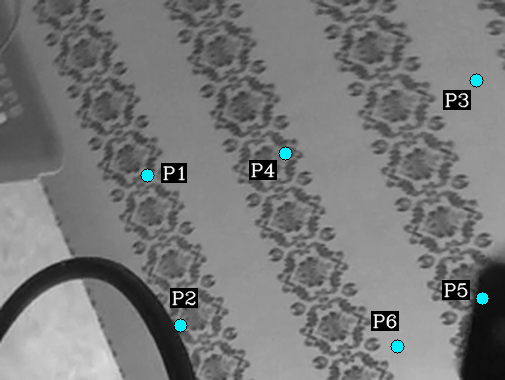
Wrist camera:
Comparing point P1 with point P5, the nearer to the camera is point P5.
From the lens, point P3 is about 69.5 centimetres away.
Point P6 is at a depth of 72.1 centimetres.
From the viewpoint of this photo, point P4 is 73.1 centimetres away.
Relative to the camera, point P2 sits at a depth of 75.8 centimetres.
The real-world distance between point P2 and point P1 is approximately 16.3 centimetres.
